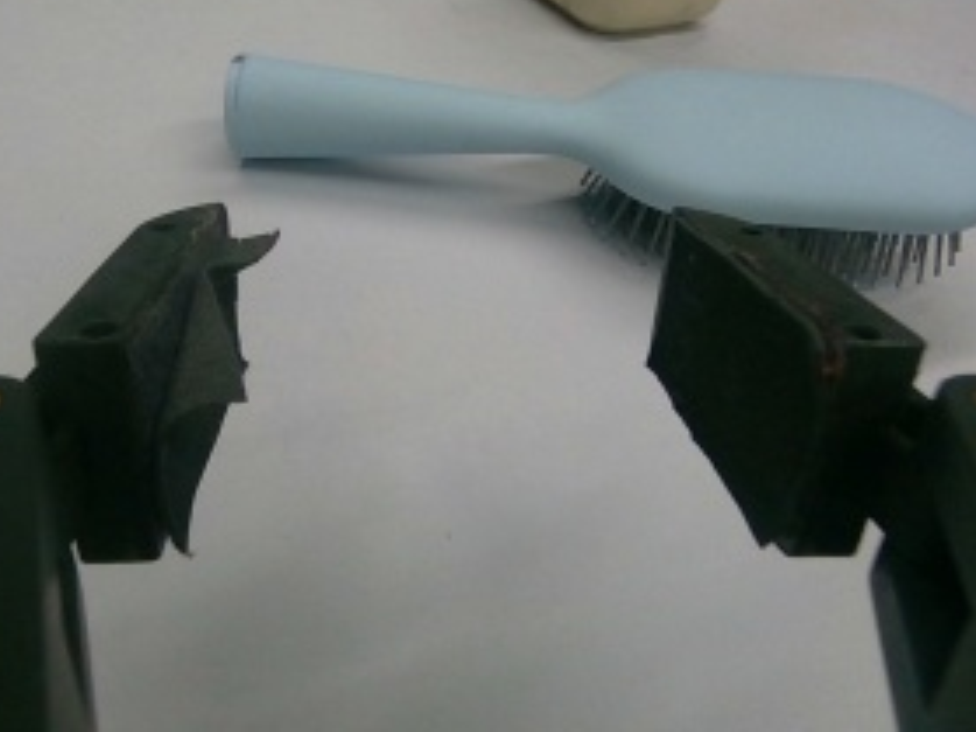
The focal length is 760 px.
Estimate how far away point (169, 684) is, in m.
0.128
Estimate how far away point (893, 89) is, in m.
0.231
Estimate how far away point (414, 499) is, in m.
0.160
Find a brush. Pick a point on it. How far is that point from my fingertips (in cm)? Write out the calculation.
Where the fingertips would meet: at (443, 279), depth ~ 10.8 cm
Brush: at (834, 159), depth ~ 20.4 cm
Ahead = object depth - fingertip depth = 20.4 - 10.8 = 9.6 cm
Right of the fingertips ~ 11.0 cm
Down from the fingertips ~ -3.7 cm
Distance = sqrt(ahead**2 + right**2 + down**2) = sqrt(9.6**2 + 11.0**2 + (-3.7)**2) = 15.1 cm
